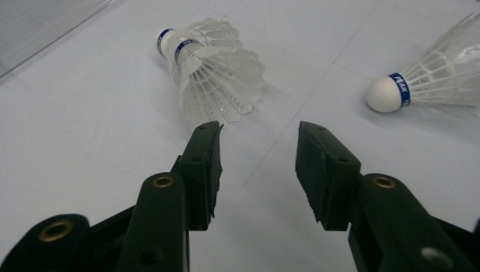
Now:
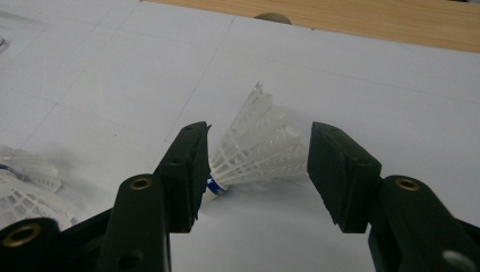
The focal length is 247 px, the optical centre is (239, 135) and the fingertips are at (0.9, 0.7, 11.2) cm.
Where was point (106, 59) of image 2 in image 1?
out of view
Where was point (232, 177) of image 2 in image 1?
[424, 91]
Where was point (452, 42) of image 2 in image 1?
out of view
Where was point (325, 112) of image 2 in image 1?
out of view
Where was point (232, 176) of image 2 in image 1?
[424, 90]
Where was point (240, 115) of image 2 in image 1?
[450, 36]
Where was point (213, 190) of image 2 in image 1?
[402, 100]
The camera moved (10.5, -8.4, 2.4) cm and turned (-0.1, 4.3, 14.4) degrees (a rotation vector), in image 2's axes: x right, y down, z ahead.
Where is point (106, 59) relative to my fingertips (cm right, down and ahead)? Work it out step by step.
Same point in image 1: out of view, so can't triangulate
Depth by eye ≈ 24.5 cm
Right of the camera = (x - centre x) · depth / focal length = (106 - 239) · 24.5 / 247 = -13.2 cm
Down from the camera = (y - centre y) · depth / focal length = (59 - 135) · 24.5 / 247 = -7.5 cm
Offset = (right, down, depth) - fingertips = (-13.2, -7.5, 24.5) - (0.9, 0.7, 11.2) = (-14.1, -8.2, 13.3) cm
Would the fingertips close on that exact spot? no
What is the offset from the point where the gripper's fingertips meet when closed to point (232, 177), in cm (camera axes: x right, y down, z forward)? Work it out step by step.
Same point in image 1: (424, 91)
Lens distortion: small
With the camera's turn undone = (424, 91) rotated by (0.1, -4.3, -14.4) degrees = (381, 52)
Parallax in x = 381 - 232 = 149 px
Pixels from centre = 381 - 239 = 142 px
Depth = (focal length · move right - pixels from centre · move ahead) / parallax = (247 · 10.5 - 142 · 2.4) / 149 = (2593.5 - 340.8) / 149 = 2252.7 / 149 = 15.1 cm
Right of the camera = (x - centre x) · depth / focal length = (232 - 239) · 15.1 / 247 = -0.4 cm
Down from the camera = (y - centre y) · depth / focal length = (177 - 135) · 15.1 / 247 = 2.6 cm
Offset = (right, down, depth) - fingertips = (-0.4, 2.6, 15.1) - (0.9, 0.7, 11.2) = (-1.3, 1.9, 3.9) cm
Would the fingertips close on that exact spot? no
